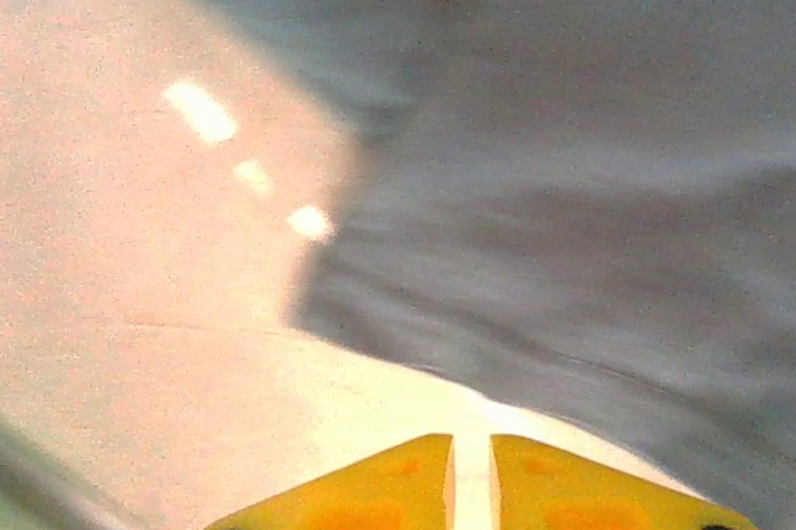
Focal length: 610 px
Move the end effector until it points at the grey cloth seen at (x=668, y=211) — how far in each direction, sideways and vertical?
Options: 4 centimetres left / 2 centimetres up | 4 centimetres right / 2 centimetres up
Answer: 4 centimetres right / 2 centimetres up
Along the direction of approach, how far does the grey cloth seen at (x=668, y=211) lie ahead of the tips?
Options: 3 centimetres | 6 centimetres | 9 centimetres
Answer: 6 centimetres
